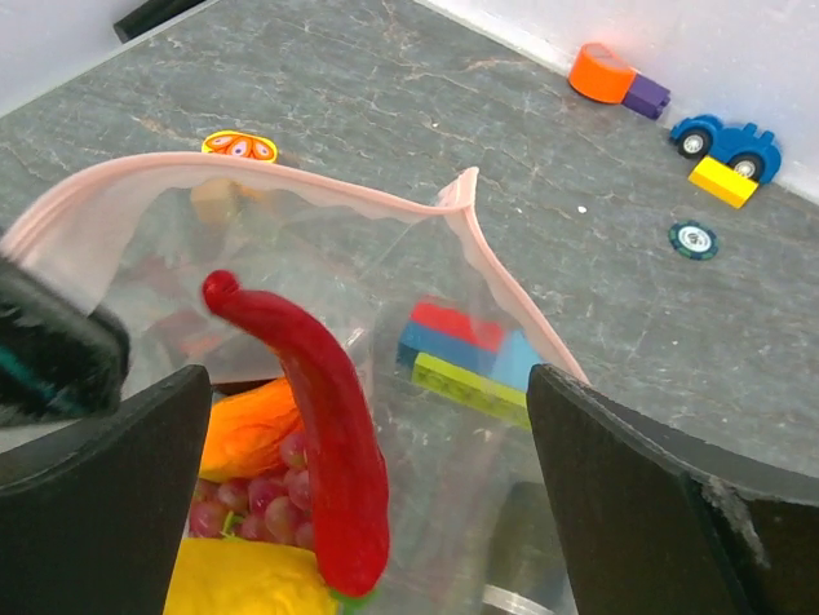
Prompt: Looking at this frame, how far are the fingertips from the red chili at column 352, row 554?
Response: Roughly 9.7 centimetres.

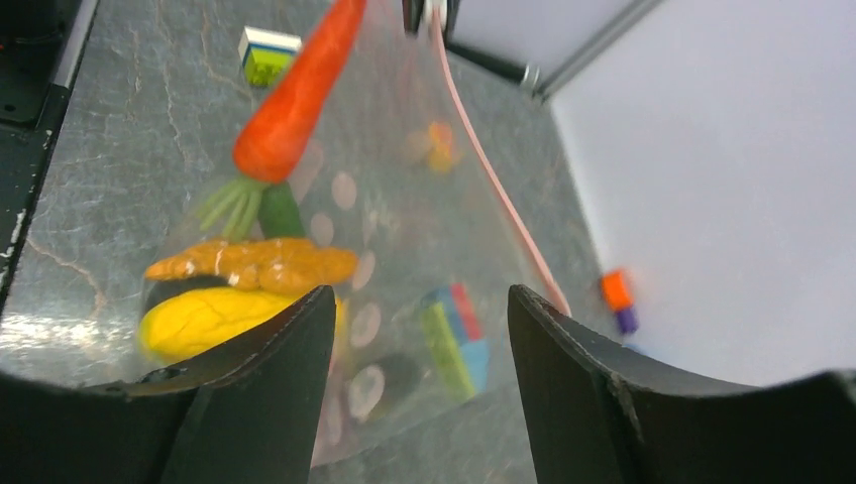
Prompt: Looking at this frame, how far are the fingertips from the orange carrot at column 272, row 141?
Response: Roughly 18.0 centimetres.

